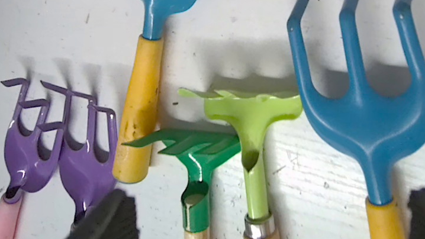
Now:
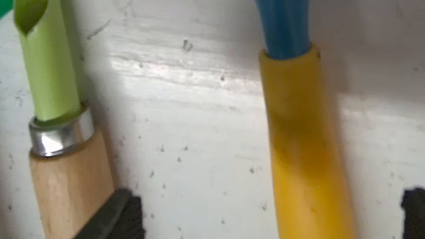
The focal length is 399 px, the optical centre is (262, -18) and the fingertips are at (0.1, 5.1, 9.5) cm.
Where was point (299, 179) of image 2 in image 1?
out of view
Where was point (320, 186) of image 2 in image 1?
out of view
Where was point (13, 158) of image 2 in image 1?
[225, 236]
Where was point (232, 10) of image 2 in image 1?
[350, 170]
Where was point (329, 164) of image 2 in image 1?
out of view
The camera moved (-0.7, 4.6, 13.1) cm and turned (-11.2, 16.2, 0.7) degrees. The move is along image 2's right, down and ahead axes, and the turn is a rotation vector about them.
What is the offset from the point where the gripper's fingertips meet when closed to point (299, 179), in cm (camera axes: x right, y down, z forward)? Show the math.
In image 1: out of view, so can't triangulate
Depth: about 11.3 cm
Right of the camera: about 1.1 cm
Down from the camera: about 5.2 cm
From the fingertips = (right, down, depth) - fingertips = (1.1, 5.2, 11.3) - (0.1, 5.1, 9.5) = (1.0, 0.1, 1.8) cm
Between the fingers? no
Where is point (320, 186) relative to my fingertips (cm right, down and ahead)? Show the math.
In image 1: out of view, so can't triangulate
Depth: about 11.4 cm
Right of the camera: about 1.7 cm
Down from the camera: about 5.4 cm
From the fingertips = (right, down, depth) - fingertips = (1.7, 5.4, 11.4) - (0.1, 5.1, 9.5) = (1.6, 0.3, 1.9) cm
Between the fingers? no
